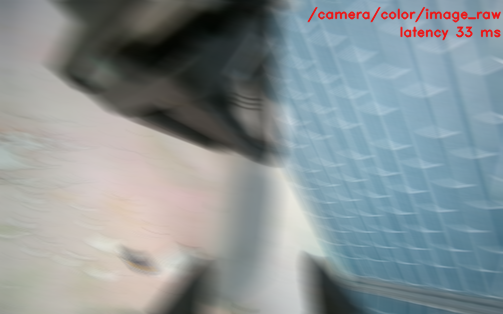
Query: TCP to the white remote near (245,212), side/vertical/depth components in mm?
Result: 5 millimeters to the left; 14 millimeters up; 24 millimeters forward
